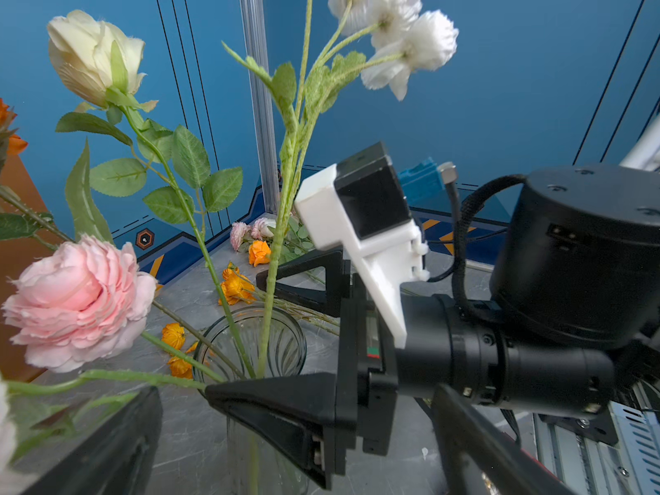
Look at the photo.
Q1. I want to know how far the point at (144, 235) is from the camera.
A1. 585 millimetres

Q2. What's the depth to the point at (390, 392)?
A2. 132 millimetres

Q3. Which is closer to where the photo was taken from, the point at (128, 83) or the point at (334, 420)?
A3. the point at (334, 420)

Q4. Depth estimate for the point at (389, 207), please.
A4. 123 millimetres

